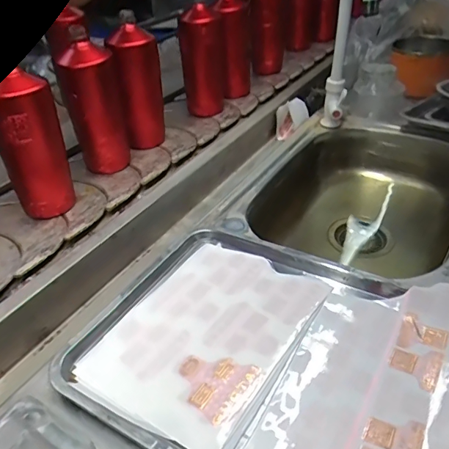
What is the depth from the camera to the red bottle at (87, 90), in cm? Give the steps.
Opposite edges: (75, 24), (106, 174)
Actual size across the line of sight ~ 23.4 cm
Size in the image = sqrt((106 - 75)**2 + (174 - 24)**2) = 153 px
Focal length ~ 440 px
Depth = focal length * actual size / size in the image = 440 * 23.4 / 153 = 67.3 cm
